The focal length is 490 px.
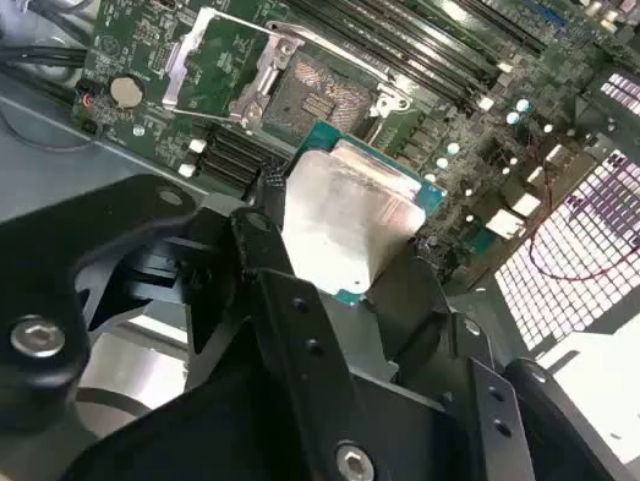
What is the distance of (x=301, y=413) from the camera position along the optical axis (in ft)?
0.211

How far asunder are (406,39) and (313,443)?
0.281 m

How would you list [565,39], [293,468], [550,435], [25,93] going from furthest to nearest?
[25,93] → [565,39] → [550,435] → [293,468]

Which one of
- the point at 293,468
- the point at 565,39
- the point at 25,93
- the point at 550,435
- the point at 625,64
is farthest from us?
the point at 25,93

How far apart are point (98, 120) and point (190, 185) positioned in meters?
0.073

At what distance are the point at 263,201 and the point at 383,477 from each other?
7.9 cm

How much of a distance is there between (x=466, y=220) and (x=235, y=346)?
0.295 m

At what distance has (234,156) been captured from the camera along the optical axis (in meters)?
0.337

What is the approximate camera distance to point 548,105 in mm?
319

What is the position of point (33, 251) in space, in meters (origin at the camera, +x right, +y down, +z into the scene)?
(-0.042, 0.002, 0.070)

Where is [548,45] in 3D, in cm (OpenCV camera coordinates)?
(13.8, -11.8, 29.8)

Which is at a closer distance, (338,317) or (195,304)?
(195,304)

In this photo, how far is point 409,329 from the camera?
128mm

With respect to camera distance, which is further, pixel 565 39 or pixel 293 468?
pixel 565 39

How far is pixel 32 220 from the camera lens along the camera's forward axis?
0.076 m

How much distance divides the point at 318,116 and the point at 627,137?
184 millimetres

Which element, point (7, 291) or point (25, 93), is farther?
point (25, 93)

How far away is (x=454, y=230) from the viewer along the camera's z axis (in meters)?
0.373

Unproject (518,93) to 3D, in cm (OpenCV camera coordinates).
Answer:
(12.7, -9.4, 31.4)

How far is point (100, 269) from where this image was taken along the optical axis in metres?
0.080

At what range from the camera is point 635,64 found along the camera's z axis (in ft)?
0.829

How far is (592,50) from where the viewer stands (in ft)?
0.982
